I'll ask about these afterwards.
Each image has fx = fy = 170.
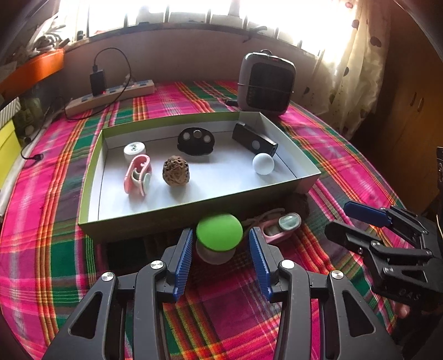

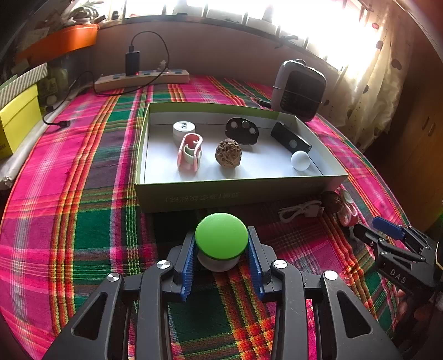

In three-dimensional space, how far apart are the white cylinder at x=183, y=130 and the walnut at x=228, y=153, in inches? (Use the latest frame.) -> Roughly 2.5 in.
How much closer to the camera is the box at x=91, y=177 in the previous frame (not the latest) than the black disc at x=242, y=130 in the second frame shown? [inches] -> 3.3 in.
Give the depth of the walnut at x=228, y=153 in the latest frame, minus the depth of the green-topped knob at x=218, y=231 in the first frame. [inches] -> 2.0 in.
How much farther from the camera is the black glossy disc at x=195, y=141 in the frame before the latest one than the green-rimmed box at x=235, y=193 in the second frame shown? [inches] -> 2.7 in.
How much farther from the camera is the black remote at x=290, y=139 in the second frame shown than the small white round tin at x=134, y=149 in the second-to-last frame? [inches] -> 2.2 in.
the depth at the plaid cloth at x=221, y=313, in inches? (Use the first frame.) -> Roughly 4.1 in.
